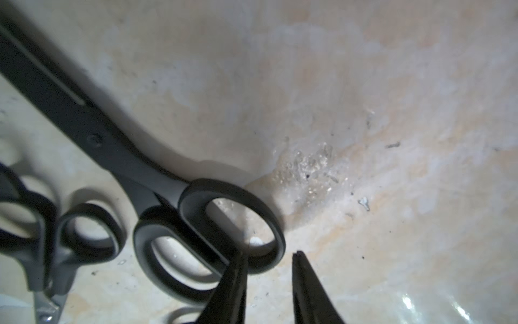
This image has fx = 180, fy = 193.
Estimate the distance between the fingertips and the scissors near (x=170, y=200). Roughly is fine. 6 cm from the fingertips.
